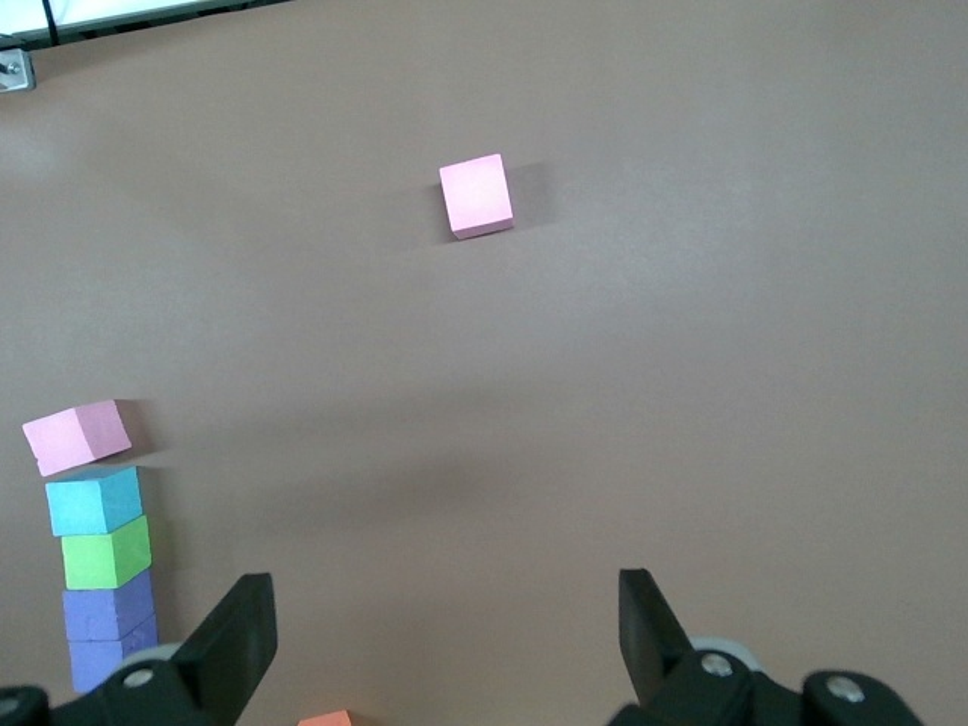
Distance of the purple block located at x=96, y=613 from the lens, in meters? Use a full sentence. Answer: The distance from the camera to the purple block located at x=96, y=613 is 0.634 m.
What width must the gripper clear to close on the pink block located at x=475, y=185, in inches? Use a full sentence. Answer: Side to side, the width of the pink block located at x=475, y=185 is about 2.3 in.
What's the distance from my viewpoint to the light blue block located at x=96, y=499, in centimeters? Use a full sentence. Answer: The z-distance from the camera to the light blue block located at x=96, y=499 is 61.7 cm.
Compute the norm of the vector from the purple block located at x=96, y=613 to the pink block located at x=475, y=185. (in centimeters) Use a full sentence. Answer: The 3D distance between the purple block located at x=96, y=613 and the pink block located at x=475, y=185 comes to 61.3 cm.
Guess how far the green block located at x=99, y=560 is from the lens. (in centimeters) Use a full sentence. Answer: In this image, the depth of the green block located at x=99, y=560 is roughly 62.5 cm.
